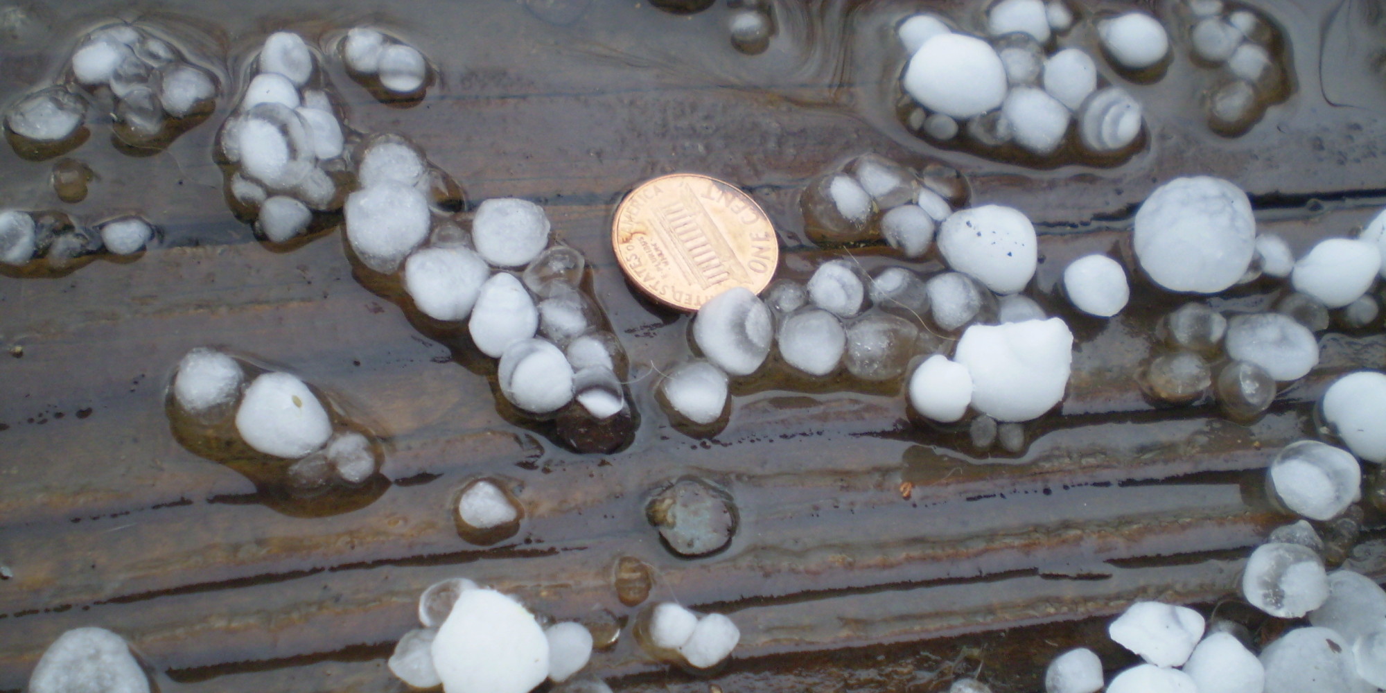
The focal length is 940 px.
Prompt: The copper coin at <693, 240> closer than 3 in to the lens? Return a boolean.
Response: False

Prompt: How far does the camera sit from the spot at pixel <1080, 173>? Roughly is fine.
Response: 5 in.

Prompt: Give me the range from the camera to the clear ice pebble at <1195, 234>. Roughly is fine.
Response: 4 in.

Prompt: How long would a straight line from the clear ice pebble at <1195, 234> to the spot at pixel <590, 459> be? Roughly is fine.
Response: 3 in.

